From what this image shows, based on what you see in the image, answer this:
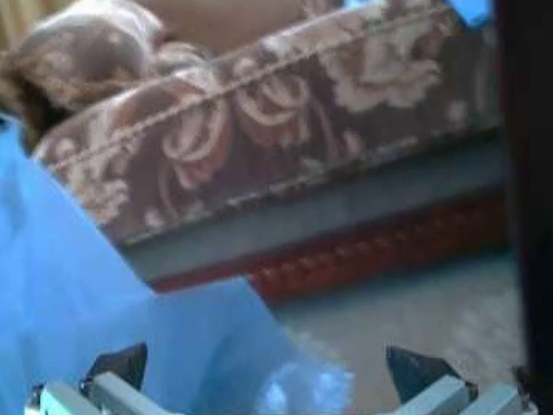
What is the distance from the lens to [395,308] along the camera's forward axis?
3.524 feet

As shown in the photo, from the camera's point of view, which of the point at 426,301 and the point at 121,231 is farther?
the point at 426,301

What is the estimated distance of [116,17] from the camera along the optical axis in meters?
1.274

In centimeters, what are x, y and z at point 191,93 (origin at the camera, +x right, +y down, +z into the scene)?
(-16.6, -16.4, 95.8)

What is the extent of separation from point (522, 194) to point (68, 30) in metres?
0.954

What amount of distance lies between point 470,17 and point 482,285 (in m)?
0.411

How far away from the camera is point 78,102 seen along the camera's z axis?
3.474 ft

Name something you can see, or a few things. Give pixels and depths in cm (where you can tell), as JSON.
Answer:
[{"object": "garbage bag", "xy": [70, 325]}, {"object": "sofa", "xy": [310, 109], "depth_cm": 92.9}]

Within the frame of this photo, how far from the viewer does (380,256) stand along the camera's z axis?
1.046 metres

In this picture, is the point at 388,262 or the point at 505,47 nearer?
the point at 505,47

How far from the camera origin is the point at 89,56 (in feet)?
3.584

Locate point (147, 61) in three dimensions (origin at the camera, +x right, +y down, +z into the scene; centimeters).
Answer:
(-34.2, -29.0, 130.2)

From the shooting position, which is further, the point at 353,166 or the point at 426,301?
the point at 426,301

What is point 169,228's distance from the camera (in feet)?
3.209

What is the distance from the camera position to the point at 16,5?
2.516 metres

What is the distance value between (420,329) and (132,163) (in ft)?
1.991

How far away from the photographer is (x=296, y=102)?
0.931 metres

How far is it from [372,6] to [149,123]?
0.455 m
